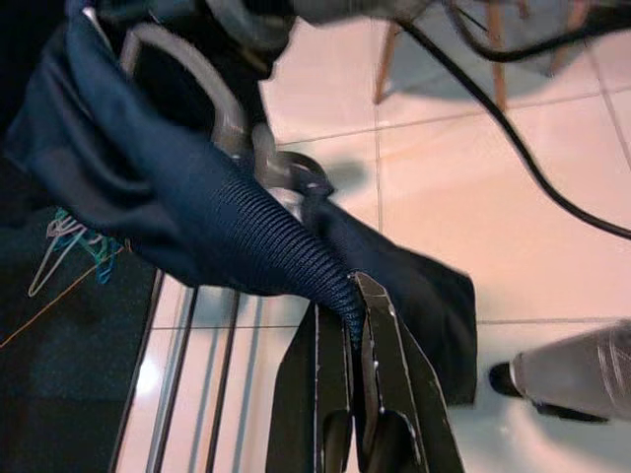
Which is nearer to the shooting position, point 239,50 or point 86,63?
point 86,63

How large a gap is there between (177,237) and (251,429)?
860mm

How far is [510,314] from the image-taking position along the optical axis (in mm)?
818

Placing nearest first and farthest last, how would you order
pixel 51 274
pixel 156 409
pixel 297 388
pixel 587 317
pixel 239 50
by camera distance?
pixel 297 388
pixel 239 50
pixel 587 317
pixel 156 409
pixel 51 274

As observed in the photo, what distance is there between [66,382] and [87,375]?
6.7 centimetres

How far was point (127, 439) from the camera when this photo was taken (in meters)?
0.944

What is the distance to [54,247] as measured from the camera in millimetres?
1274

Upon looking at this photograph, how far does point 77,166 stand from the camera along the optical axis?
0.561ft

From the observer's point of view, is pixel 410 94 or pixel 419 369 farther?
pixel 410 94

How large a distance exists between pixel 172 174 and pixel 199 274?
40 mm

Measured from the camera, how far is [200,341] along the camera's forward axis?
1.002 metres

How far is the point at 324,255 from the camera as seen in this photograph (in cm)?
8.5

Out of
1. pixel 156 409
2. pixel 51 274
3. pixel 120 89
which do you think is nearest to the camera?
pixel 120 89

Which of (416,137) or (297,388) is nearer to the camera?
(297,388)

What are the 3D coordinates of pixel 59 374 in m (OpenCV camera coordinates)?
(-0.702, 0.374, 1.071)

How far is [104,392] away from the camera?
100.9 centimetres

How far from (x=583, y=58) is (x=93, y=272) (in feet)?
4.839

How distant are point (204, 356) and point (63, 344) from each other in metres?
0.451

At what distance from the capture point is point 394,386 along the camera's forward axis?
6.7 centimetres

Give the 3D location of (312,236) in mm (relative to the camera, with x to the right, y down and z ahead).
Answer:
(-2, 0, 89)

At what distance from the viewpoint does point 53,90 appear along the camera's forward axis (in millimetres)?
172

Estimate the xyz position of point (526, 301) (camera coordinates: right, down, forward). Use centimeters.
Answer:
(42.4, 13.3, 81.9)

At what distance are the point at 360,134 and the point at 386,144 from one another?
0.088 meters
